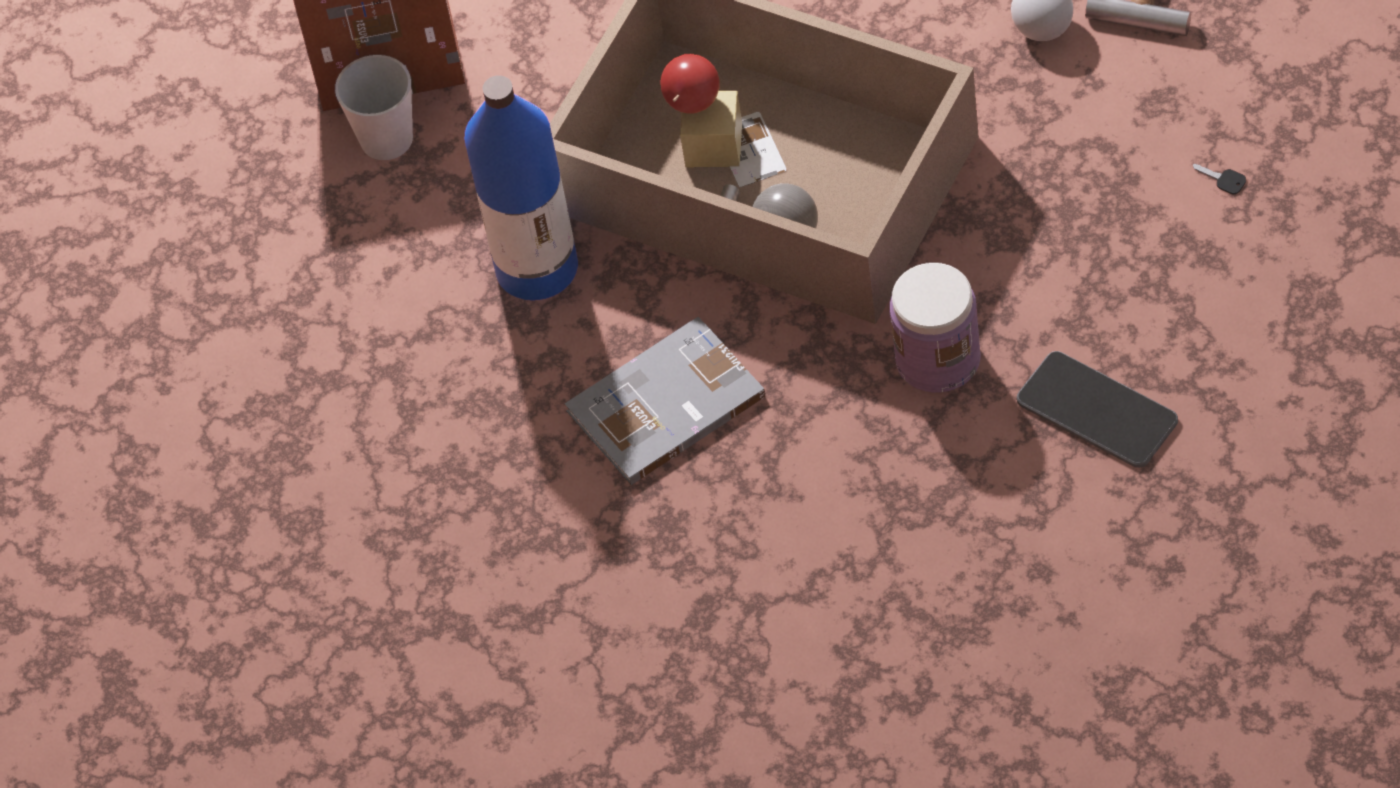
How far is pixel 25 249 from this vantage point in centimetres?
498.8

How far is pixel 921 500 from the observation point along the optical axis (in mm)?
4704

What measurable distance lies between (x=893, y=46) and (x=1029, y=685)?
72.5 centimetres

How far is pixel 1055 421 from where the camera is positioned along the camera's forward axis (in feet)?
15.527

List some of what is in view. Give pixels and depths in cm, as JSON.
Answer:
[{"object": "key", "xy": [1225, 179], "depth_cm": 488.3}, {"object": "phone", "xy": [1097, 409], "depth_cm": 473.4}]

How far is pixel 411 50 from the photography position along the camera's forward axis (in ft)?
16.375

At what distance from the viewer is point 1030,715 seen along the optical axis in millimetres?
4556

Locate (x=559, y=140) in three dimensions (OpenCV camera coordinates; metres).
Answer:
(-0.147, -0.265, 4.868)

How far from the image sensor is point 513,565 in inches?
185.38

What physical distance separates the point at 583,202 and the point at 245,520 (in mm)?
494

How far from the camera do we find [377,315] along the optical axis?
4.895 m

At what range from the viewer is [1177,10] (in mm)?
4985

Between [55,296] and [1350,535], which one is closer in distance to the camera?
[1350,535]

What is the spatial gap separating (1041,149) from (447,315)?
25.64 inches

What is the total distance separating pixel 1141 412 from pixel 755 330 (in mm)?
414

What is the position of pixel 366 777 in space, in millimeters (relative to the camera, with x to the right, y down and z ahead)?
(-328, 377, 4589)
